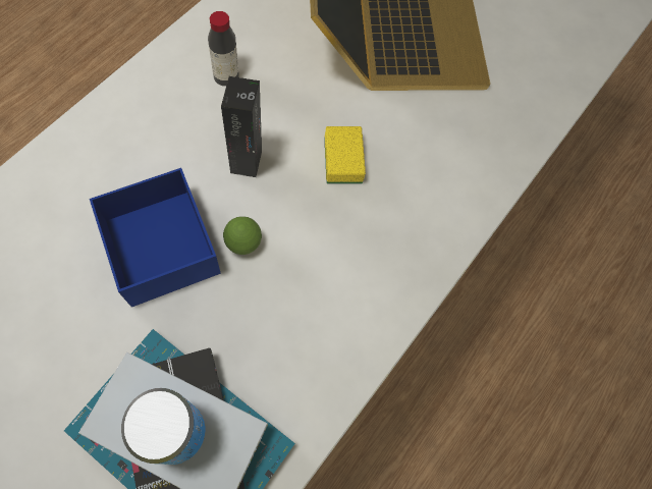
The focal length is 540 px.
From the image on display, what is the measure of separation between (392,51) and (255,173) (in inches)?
13.59

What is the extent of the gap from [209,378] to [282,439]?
123 mm

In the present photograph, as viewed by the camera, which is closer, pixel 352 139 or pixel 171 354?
pixel 171 354

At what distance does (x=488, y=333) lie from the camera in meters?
1.540

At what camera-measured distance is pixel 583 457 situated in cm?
143.6

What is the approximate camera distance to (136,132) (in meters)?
0.874

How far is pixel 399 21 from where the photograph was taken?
997mm

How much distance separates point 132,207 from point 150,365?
0.857ft

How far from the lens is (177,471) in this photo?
62.5 centimetres

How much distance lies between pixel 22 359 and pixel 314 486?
0.858 m

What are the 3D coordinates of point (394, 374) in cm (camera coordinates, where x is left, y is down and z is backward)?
(-18.3, 34.9, -147.1)

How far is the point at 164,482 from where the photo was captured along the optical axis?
64.3 cm

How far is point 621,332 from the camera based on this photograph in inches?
62.10

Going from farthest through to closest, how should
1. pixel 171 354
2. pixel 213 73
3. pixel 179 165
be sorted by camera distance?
pixel 213 73 → pixel 179 165 → pixel 171 354

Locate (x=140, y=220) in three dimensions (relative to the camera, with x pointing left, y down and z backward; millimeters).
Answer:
(286, -37, -812)

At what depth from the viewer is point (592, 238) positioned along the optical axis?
1.684 metres

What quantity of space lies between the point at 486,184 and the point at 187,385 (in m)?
0.558

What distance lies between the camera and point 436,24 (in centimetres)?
100.2

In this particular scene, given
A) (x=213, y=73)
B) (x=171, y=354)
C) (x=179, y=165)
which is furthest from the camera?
(x=213, y=73)

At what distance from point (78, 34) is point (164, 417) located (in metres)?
1.713

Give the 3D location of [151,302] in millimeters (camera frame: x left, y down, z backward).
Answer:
(254, 84, -768)

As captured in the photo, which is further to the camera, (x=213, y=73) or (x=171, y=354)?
(x=213, y=73)

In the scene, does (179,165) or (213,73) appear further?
(213,73)
